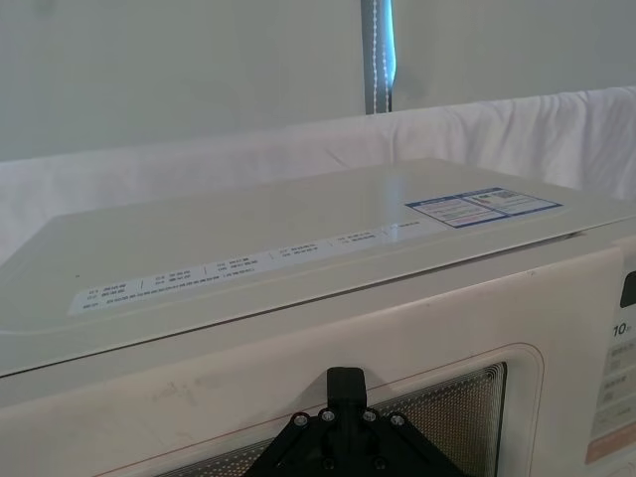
Prompt: If I'm looking through this camera, how far away is pixel column 563, row 182? Answer in a sentence.
Response: Seen from the camera, pixel column 563, row 182 lies at a depth of 26.5 inches.

Prompt: Does pixel column 217, row 326 lie farther from the camera than pixel column 559, row 27?
Response: Nope.

Prompt: What is the depth value of pixel column 103, row 415? Answer in a sentence.
Response: The photo places pixel column 103, row 415 at a depth of 6.2 inches.

Prompt: Work out how far pixel column 272, row 166 is from pixel column 105, row 261. Answer in a sentence.
Response: The direct distance between pixel column 272, row 166 and pixel column 105, row 261 works out to 11.3 inches.

Prompt: What's the depth to pixel column 272, row 166? Answer in a sentence.
Response: The camera sees pixel column 272, row 166 at a depth of 19.9 inches.

Prompt: Say the depth of pixel column 105, row 261. Answer in a sentence.
Response: Seen from the camera, pixel column 105, row 261 lies at a depth of 9.8 inches.

Prompt: the depth at pixel column 492, row 193? Answer in a sentence.
Response: The distance between the lens and pixel column 492, row 193 is 12.8 inches.

Prompt: I'm wondering how far pixel column 103, row 415 is from pixel column 217, row 326. Answer in a sentence.
Response: The estimated distance from pixel column 103, row 415 to pixel column 217, row 326 is 2.2 inches.

